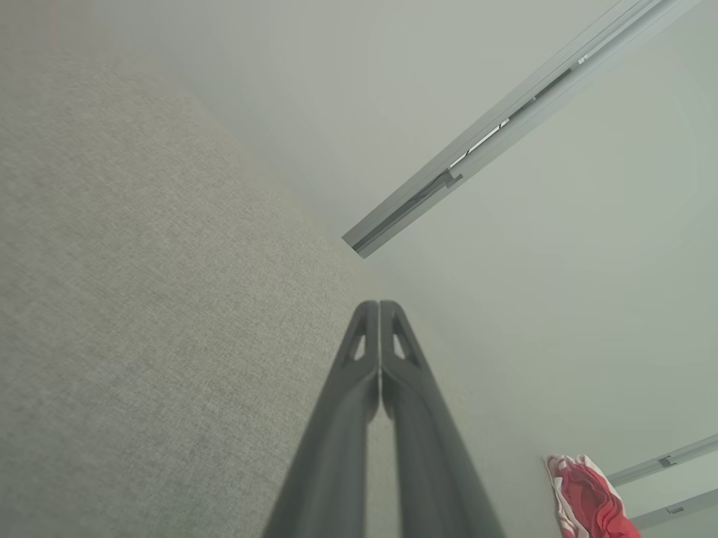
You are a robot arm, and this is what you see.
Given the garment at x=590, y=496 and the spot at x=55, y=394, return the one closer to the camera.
spot at x=55, y=394
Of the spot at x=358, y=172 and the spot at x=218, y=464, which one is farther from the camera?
spot at x=358, y=172
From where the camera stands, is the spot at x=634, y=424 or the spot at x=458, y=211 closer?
spot at x=458, y=211
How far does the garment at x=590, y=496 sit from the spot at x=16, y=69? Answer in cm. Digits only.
66.4
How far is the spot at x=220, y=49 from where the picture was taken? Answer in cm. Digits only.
58.3
